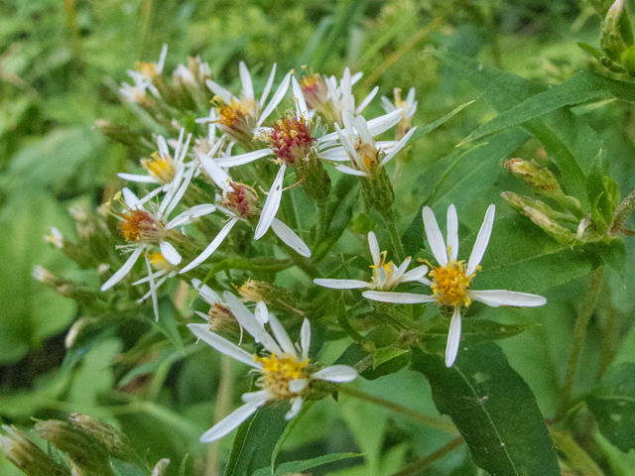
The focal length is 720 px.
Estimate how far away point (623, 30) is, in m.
0.118
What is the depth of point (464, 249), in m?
0.116
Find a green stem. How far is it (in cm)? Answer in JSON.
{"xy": [579, 339], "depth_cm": 14.5}
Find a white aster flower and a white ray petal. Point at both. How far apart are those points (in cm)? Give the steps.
White aster flower: pixel (457, 278), depth ≈ 11.2 cm
White ray petal: pixel (506, 297), depth ≈ 10.9 cm
Difference across the image ≈ 0.7 cm
Depth difference = 11.2 - 10.9 = 0.3 cm
Straight-line distance = sqrt(difference across the image^2 + depth difference^2) = sqrt(0.7^2 + 0.3^2) = 0.8 cm
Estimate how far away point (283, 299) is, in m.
0.124
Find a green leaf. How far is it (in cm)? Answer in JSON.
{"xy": [528, 259], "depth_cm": 11.5}
